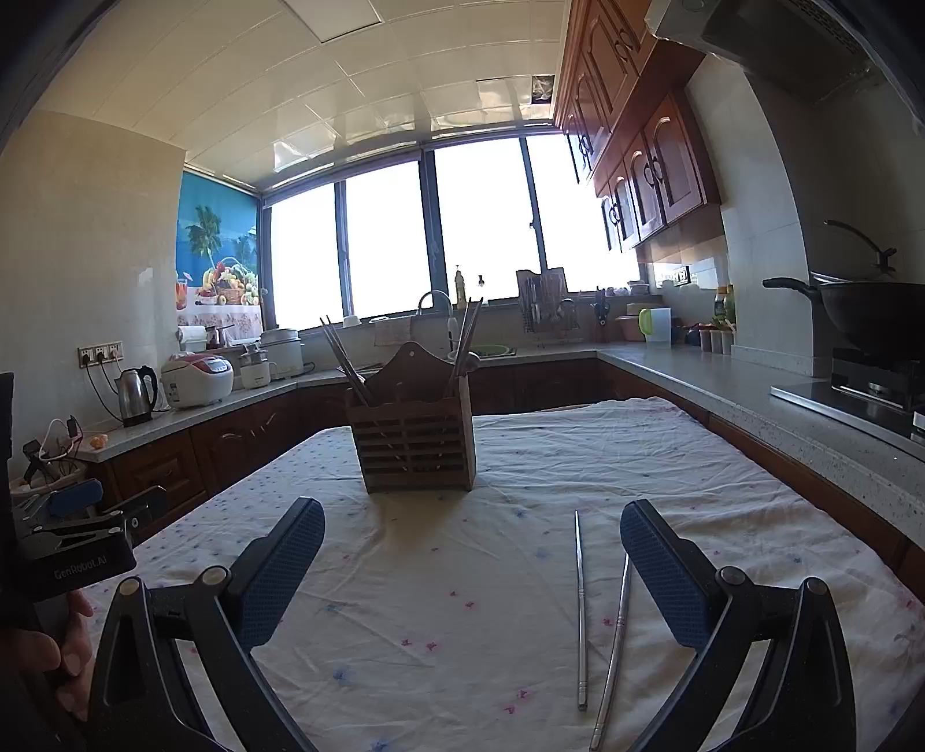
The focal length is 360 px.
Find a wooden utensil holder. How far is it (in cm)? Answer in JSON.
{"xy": [409, 445], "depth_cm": 43.3}
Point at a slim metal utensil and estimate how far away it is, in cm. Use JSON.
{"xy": [583, 638], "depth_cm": 18.0}
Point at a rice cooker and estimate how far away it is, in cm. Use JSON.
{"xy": [194, 379], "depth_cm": 110.4}
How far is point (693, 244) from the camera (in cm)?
132.0
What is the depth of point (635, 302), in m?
1.863
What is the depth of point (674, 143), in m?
0.799
